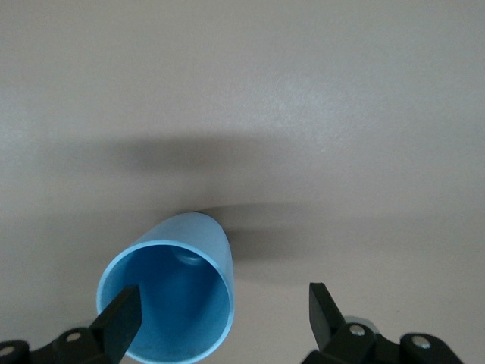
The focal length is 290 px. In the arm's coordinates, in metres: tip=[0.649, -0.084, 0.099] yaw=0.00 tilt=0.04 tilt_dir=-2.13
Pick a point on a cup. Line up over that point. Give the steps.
Cup: pixel (170, 291)
Going straight down, the gripper lands at: (225, 288)
Gap right in the picture ≈ -0.049 m
Gap up in the picture ≈ -0.035 m
Picture right, in the arm's axes = (cos(yaw), sin(yaw)) = (cos(0.00), sin(0.00)) = (1.000, 0.000)
Picture up, in the arm's axes = (-sin(yaw), cos(yaw)) = (0.000, 1.000)
Move = gap right × picture right + gap up × picture up = -0.049 × (1.000, 0.000) + (-0.035) × (0.000, 1.000) = (-0.049, -0.035) m
New position = tip + move = (0.649, -0.084) + (-0.049, -0.035) = (0.600, -0.119) m
Distance to move = √((-0.049)² + (-0.035)²) = 0.060 m
Lined up before moving (within 0.02 m)? 0.060 ≥ 0.02, so no
